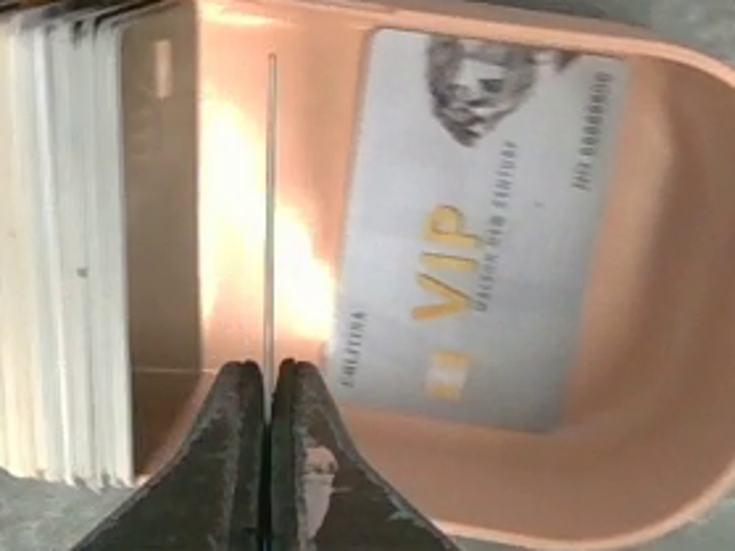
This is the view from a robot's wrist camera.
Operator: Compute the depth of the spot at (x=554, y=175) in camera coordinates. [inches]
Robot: It's 9.6in away.
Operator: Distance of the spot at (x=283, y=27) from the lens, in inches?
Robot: 9.4in.
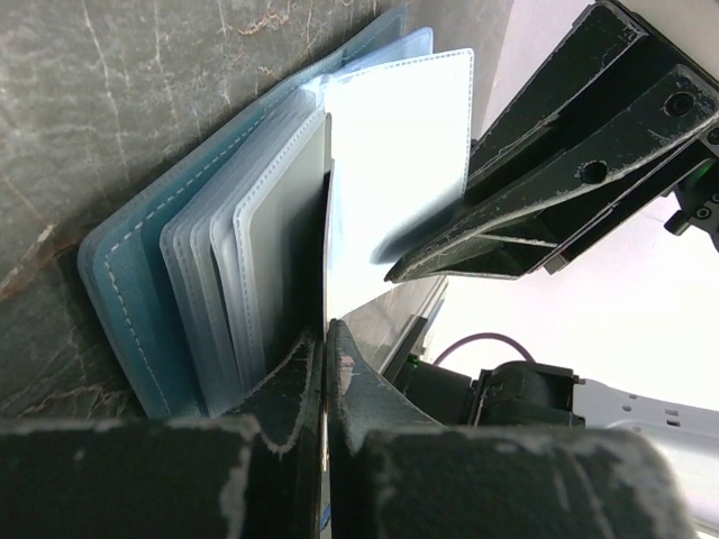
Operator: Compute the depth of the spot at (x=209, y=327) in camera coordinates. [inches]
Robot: It's 3.9in away.
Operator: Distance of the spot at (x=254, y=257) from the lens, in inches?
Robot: 3.9in.
